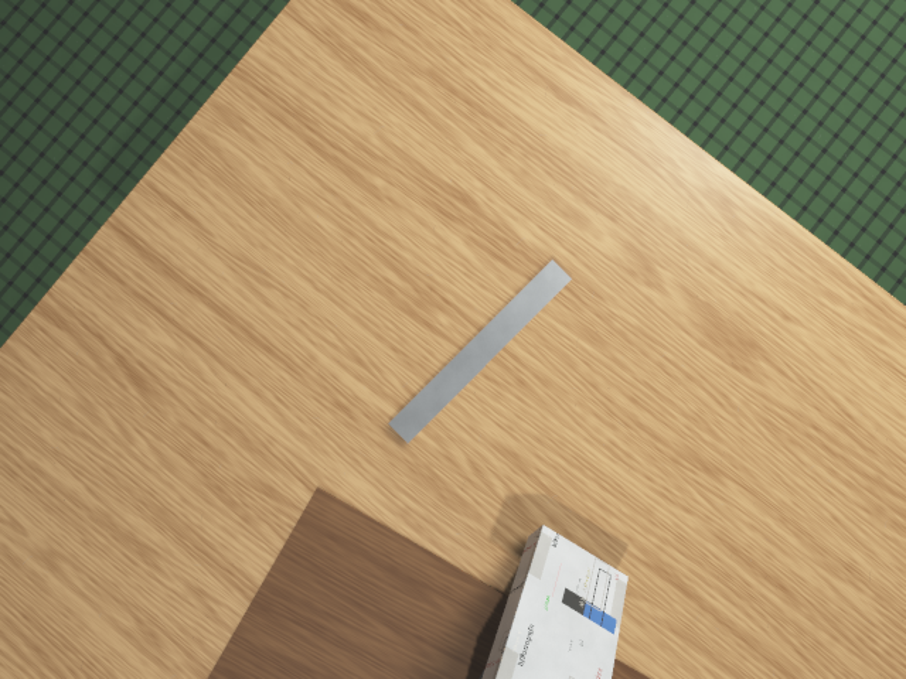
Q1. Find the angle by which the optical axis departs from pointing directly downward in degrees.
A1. 2

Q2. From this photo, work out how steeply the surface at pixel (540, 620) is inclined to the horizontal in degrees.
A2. 43

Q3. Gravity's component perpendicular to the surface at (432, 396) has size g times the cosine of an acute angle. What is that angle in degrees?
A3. 0

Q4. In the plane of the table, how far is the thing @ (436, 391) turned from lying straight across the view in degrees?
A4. 45

